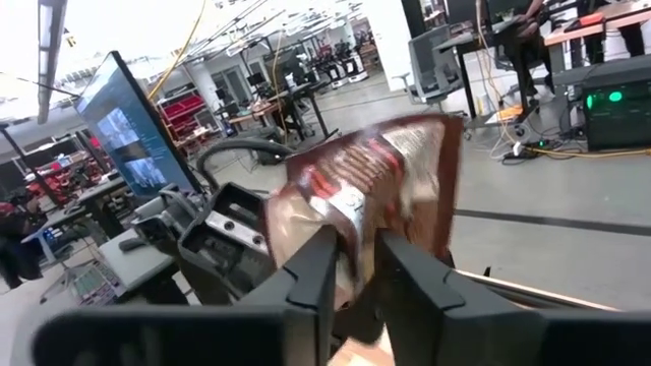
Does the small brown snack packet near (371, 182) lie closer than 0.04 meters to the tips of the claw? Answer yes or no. yes
